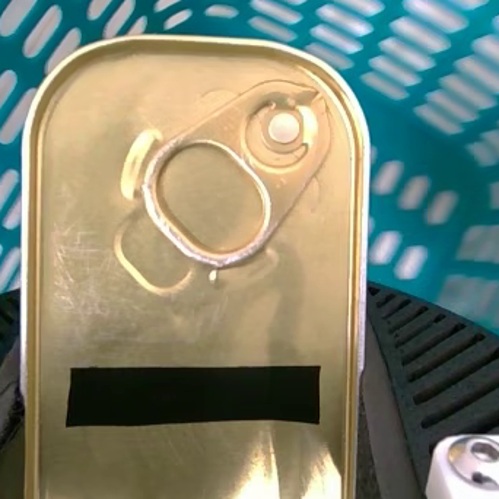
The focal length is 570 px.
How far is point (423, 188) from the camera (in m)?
0.30
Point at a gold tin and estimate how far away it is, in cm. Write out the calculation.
Position in the image: (199, 490)
Edge pixels: (21, 319), (363, 322)
Size in pixels = sqrt((363 - 21)**2 + (322 - 319)**2) = 342 px
Real size ~ 5.8 cm
Distance from the camera = focal length * real size / size in pixels = 570 * 5.8 / 342 = 9.7 cm
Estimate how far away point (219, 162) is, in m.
0.10
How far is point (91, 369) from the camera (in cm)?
9.5
